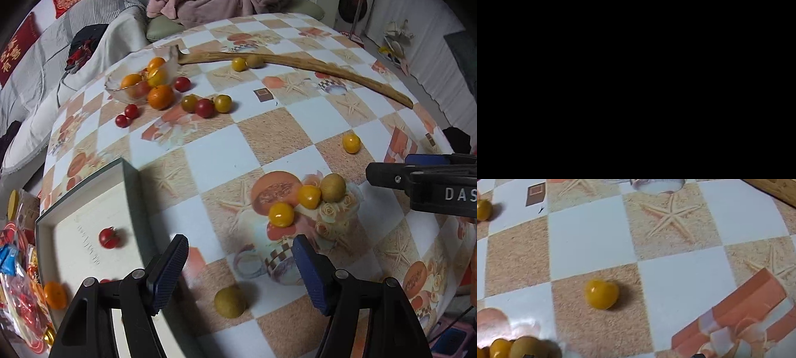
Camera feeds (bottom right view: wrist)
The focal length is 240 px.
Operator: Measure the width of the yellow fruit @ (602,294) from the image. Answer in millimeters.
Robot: I'd say 22 millimeters.
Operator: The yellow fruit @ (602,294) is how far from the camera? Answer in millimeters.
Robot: I'd estimate 149 millimeters.
